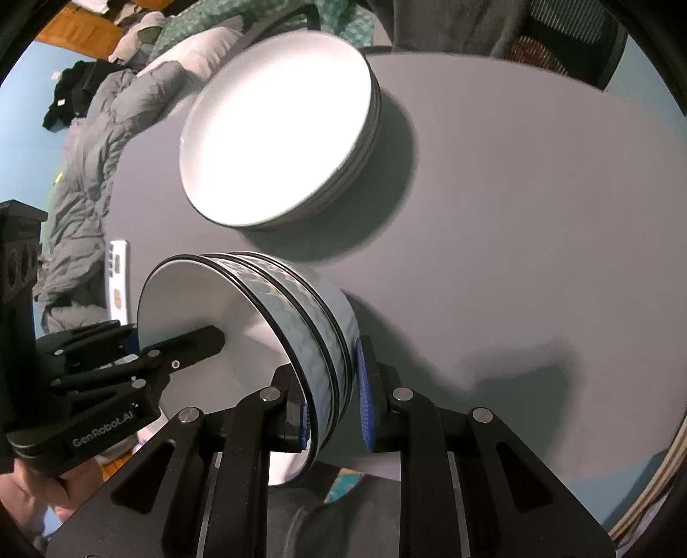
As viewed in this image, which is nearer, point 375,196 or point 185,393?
point 185,393

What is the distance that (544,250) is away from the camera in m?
0.152

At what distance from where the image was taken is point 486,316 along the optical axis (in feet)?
0.561

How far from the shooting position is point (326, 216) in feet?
0.690

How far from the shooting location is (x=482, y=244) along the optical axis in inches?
6.71

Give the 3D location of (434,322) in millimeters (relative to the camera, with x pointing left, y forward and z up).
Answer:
(-74, 185, -34)

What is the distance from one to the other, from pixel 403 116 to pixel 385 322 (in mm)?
166

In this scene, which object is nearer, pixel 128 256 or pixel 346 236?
pixel 346 236

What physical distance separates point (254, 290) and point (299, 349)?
0.082ft

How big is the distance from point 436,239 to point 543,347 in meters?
0.123

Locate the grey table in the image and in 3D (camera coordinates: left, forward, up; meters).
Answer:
(536, 215), at (-0.150, 0.153, 0.046)

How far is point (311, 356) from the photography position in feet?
0.294

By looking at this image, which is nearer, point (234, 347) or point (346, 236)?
point (234, 347)

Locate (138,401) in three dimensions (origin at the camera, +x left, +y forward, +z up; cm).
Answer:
(9.4, 9.1, -6.0)

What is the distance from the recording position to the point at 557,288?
149 mm

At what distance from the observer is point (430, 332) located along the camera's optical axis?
0.187 meters

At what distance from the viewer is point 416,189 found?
18.5 centimetres

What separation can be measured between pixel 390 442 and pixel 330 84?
0.225m
